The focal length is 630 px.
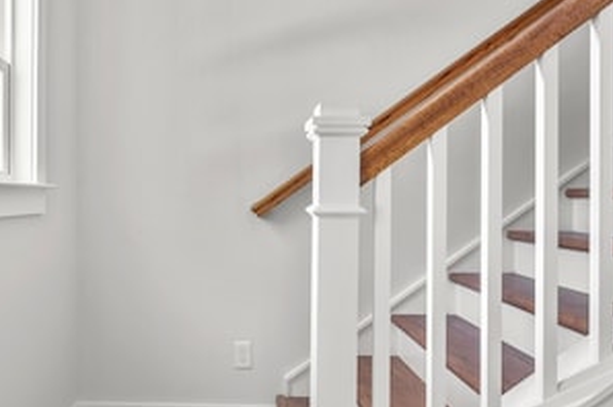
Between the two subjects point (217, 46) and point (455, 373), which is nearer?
point (455, 373)

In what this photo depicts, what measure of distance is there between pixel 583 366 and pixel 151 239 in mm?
1699

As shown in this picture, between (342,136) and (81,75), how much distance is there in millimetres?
1628

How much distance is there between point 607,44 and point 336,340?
79cm

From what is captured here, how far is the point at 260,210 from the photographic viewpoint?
2.51m

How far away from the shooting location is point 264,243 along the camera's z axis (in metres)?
2.59

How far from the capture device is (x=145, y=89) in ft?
8.27

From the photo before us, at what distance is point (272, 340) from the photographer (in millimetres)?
2597

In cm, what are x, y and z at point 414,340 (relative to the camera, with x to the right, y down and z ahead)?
(36, 47, 226)

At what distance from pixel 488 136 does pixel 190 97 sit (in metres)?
1.53

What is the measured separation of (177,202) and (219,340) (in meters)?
0.59

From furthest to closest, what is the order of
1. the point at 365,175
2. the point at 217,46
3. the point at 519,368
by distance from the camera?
the point at 217,46 → the point at 519,368 → the point at 365,175

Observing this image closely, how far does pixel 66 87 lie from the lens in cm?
236

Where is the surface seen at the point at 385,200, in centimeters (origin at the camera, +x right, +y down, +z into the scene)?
(15, -1, 128)

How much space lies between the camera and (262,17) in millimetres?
2561

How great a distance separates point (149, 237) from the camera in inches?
100

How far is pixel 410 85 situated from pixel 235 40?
0.73 metres

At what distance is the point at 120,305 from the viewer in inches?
100

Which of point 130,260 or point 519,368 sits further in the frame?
point 130,260

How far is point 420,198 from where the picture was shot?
2.65m

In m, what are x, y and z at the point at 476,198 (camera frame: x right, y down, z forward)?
(0.67, -0.02, 2.67)

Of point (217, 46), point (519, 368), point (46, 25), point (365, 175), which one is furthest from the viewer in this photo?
point (217, 46)

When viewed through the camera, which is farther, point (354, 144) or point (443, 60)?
point (443, 60)
